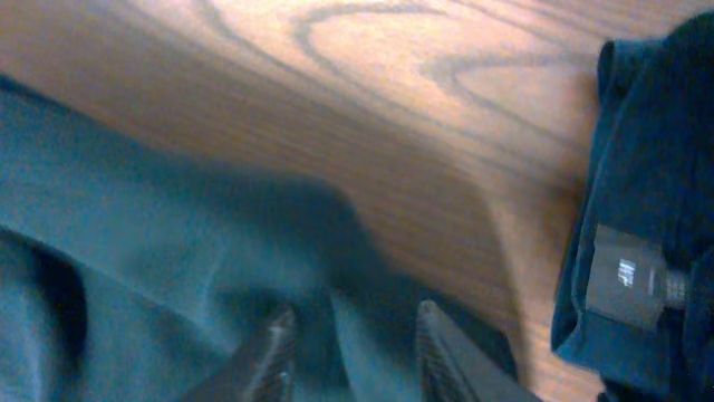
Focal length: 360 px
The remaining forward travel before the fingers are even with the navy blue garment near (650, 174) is 8 centimeters.
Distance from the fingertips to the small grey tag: 14 centimeters.
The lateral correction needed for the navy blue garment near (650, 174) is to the right.
